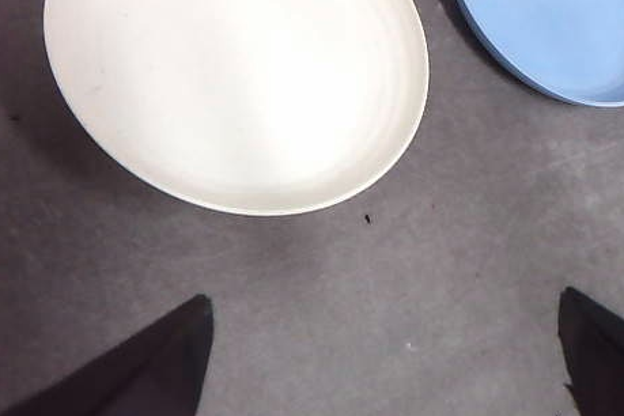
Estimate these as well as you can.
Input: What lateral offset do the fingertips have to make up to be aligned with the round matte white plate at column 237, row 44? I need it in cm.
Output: left by 9
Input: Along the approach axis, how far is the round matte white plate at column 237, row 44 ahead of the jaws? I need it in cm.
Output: 25
